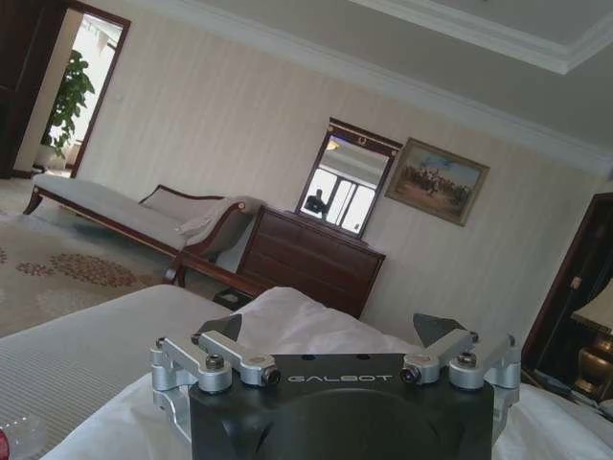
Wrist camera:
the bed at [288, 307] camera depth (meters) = 1.490
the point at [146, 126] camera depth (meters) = 3.873
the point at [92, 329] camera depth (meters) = 1.123
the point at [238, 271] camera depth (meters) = 3.335
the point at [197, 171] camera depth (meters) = 3.837
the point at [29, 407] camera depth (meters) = 0.754
